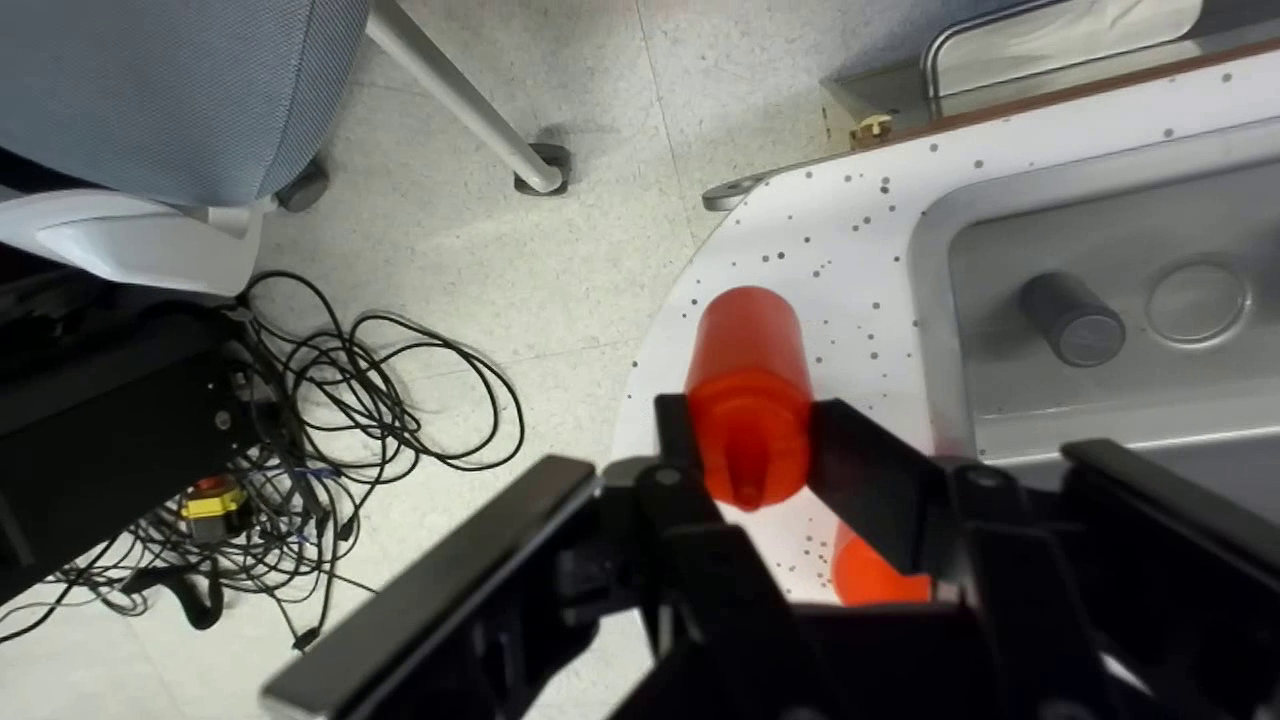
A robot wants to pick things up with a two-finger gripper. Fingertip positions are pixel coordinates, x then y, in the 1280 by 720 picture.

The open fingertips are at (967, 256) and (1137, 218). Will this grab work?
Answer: No

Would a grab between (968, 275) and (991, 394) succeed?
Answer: No

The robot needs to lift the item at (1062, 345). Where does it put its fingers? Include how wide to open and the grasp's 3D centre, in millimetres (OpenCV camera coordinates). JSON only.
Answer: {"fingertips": [[1018, 350], [1116, 279]], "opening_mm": 49, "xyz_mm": [194, -20, 333]}

